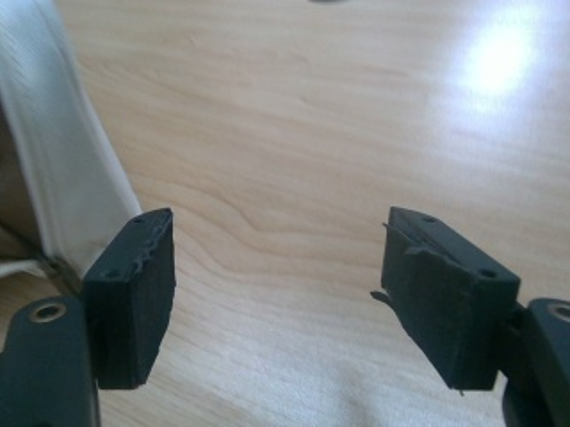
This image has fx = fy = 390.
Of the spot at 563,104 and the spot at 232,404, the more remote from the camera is the spot at 563,104.
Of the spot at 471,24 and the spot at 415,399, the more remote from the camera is the spot at 471,24.
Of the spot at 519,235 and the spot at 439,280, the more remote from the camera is the spot at 519,235.
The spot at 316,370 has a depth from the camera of 139 millimeters.
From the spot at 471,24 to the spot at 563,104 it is 114 millimeters.
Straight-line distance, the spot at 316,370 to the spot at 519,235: 109 millimeters.
